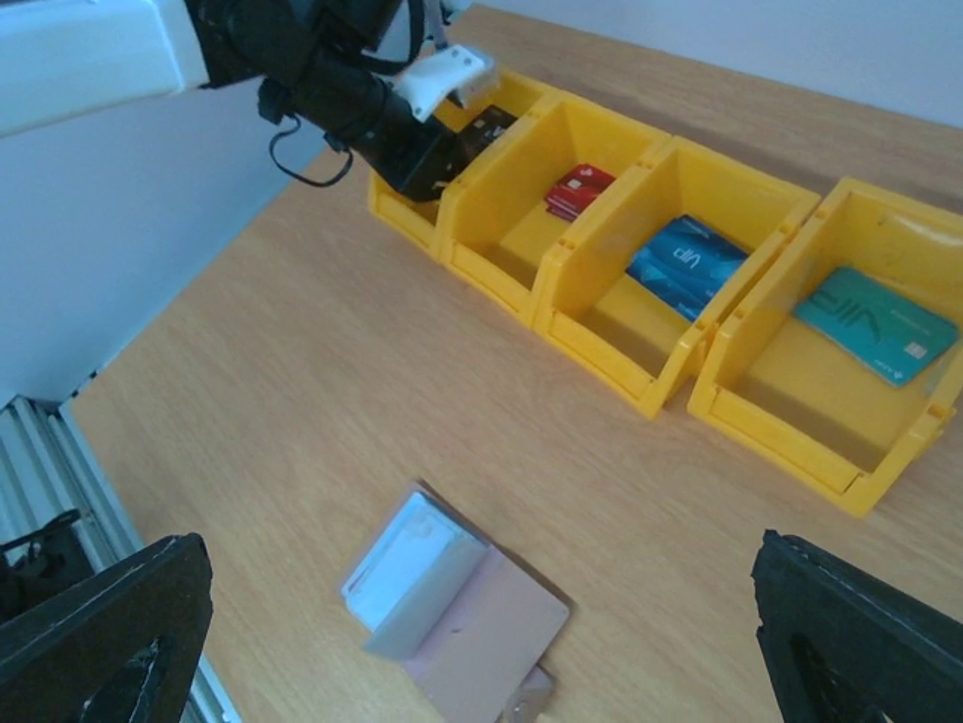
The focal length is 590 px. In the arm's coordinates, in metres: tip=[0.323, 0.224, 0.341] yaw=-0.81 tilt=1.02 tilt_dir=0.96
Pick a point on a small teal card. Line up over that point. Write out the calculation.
Small teal card: at (897, 338)
Spot straight below the gripper: (643, 670)
Offset right in the picture: about 0.195 m
Offset up in the picture: about 0.196 m
Picture right, in the arm's axes = (cos(yaw), sin(yaw)) = (cos(-0.81), sin(-0.81)) = (0.689, -0.724)
Picture up, in the arm's axes = (-sin(yaw), cos(yaw)) = (0.724, 0.689)
Move = offset right * picture right + offset up * picture up = 0.195 * (0.689, -0.724) + 0.196 * (0.724, 0.689) = (0.276, -0.006) m
Target = tip + move = (0.323, 0.224) + (0.276, -0.006) = (0.599, 0.218) m
Distance to move = sqrt(0.276^2 + (-0.006)^2) = 0.276 m
Lined up already (within 0.02 m)? 0.276 >= 0.02, so no
